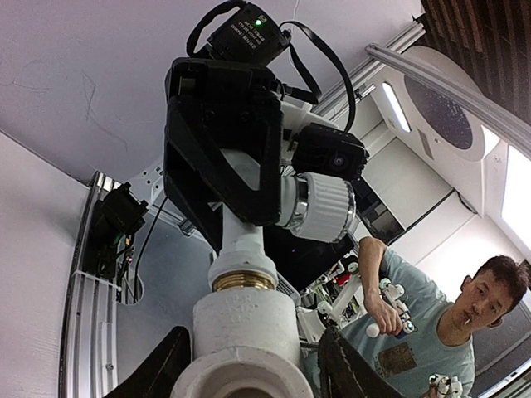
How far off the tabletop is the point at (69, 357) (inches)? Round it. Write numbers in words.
zero inches
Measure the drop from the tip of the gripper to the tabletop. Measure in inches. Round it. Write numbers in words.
sixteen inches
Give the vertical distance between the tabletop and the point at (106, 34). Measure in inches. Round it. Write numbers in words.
thirteen inches
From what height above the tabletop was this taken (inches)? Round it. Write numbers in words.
eighteen inches
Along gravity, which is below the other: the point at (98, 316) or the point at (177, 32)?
the point at (98, 316)
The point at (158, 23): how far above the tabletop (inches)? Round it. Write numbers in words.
sixteen inches
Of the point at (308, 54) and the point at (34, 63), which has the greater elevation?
the point at (308, 54)
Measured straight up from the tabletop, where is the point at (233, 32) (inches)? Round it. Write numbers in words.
nineteen inches
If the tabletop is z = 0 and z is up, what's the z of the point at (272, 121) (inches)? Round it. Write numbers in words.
eighteen inches
